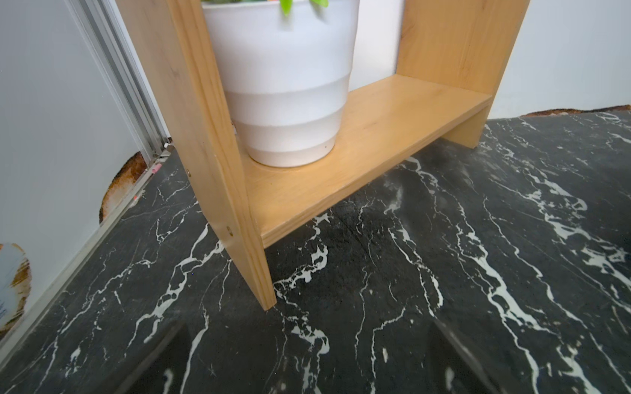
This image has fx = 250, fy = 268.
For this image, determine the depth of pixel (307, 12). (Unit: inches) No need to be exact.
6 in
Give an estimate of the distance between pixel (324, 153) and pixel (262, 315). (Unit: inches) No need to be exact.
6 in
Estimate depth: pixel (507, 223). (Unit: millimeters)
266 mm
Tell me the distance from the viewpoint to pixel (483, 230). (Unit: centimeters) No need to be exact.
26 cm
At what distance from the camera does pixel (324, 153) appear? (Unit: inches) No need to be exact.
9 in
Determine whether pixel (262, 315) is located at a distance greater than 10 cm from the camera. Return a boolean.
true
